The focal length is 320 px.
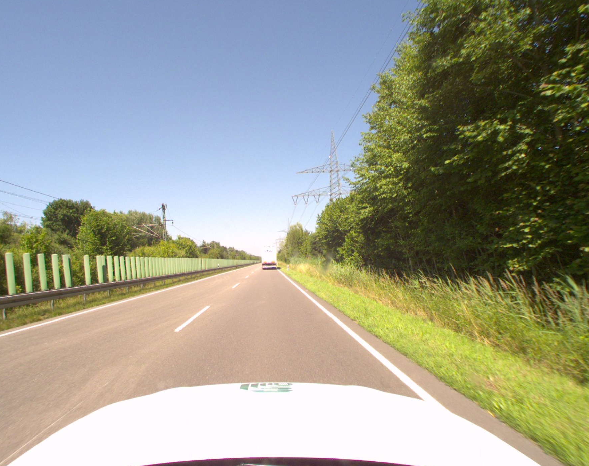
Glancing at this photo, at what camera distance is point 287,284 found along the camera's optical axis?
20.4 metres

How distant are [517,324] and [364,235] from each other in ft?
48.6

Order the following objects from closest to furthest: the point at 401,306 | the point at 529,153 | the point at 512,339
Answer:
the point at 512,339 → the point at 529,153 → the point at 401,306

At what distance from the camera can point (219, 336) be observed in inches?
250

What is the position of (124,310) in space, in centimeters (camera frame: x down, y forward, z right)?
(251, 995, -559)

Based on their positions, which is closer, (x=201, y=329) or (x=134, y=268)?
(x=201, y=329)

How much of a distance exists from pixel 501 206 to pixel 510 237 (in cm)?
115

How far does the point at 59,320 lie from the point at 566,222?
1247 centimetres

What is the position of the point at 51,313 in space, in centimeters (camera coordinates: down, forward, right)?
(243, 905, -746)

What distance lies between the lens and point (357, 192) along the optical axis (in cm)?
1766

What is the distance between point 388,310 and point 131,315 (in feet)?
24.8

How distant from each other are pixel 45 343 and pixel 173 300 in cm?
706

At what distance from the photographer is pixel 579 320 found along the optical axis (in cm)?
519

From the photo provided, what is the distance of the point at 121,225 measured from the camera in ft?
71.0

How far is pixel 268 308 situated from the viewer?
33.5 ft

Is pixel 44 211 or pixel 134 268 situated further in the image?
pixel 44 211

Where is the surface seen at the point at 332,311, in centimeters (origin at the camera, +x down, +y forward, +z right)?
(232, 970, 109)

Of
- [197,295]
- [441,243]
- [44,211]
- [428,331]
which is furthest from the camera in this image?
[44,211]

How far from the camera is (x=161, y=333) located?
21.8 feet

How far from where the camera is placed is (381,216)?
18077mm

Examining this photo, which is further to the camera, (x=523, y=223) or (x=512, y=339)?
(x=523, y=223)

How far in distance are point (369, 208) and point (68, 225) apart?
70982 mm

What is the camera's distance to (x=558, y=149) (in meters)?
7.72
